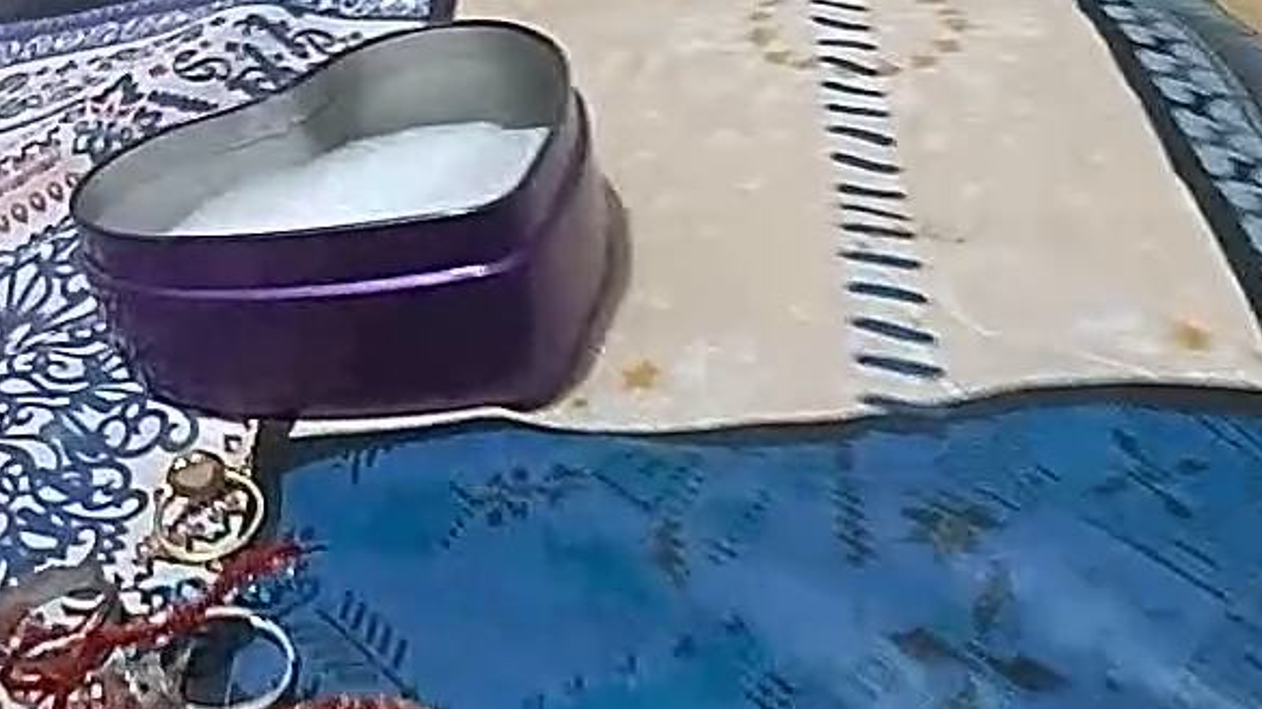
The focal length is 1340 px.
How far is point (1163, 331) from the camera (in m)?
0.191
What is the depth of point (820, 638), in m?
0.158
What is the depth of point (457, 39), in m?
0.273
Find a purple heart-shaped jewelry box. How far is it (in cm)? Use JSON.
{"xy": [465, 305], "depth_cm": 20.7}
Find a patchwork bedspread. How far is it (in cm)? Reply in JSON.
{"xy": [1053, 431], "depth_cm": 17.6}
